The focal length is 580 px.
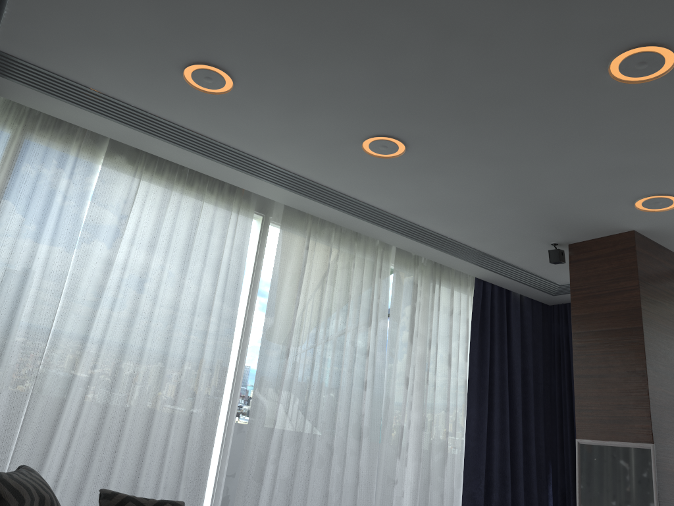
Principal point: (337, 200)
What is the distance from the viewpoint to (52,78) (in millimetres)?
3030

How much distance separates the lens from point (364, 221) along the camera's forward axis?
4383 millimetres

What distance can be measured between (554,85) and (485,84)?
30 cm

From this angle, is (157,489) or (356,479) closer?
(157,489)

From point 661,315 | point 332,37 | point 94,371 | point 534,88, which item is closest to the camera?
point 332,37

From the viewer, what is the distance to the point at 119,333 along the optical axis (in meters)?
3.45

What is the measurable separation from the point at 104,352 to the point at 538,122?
2733 millimetres

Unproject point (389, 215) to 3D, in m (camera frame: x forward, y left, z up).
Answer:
(4.22, -0.38, -0.11)

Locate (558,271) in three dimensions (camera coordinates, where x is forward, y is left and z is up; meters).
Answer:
(4.91, -1.87, -0.60)

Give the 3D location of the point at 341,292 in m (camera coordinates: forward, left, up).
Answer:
(4.45, -0.03, -0.70)

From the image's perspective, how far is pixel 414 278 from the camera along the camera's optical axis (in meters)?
4.87

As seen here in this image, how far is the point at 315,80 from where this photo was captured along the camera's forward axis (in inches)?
110

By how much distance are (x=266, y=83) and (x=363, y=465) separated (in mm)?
2863

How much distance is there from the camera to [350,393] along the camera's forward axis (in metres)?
4.24

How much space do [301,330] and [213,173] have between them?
126 centimetres

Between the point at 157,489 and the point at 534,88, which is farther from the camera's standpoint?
the point at 157,489

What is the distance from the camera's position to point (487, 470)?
4.89m

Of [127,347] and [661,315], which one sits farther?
[661,315]

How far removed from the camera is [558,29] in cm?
227

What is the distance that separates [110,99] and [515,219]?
2.69m

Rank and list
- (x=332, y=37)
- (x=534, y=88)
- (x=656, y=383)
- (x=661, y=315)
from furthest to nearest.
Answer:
(x=661, y=315) > (x=656, y=383) > (x=534, y=88) > (x=332, y=37)

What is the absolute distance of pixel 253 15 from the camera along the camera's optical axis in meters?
2.41

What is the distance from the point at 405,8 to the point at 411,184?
5.22 feet
